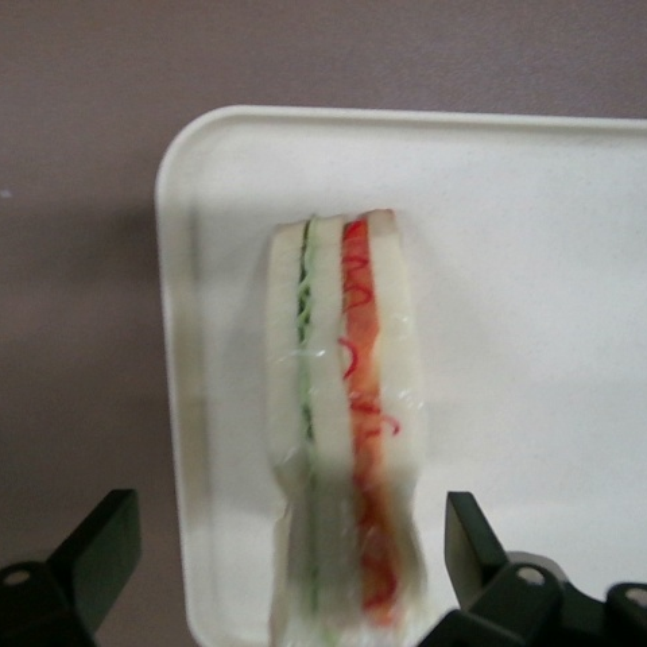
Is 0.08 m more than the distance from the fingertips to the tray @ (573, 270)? no
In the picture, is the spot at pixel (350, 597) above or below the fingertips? below
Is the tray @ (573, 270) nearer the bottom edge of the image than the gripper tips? no
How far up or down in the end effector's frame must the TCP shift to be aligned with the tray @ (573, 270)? up: 0.068 m
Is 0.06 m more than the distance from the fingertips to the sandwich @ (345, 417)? yes
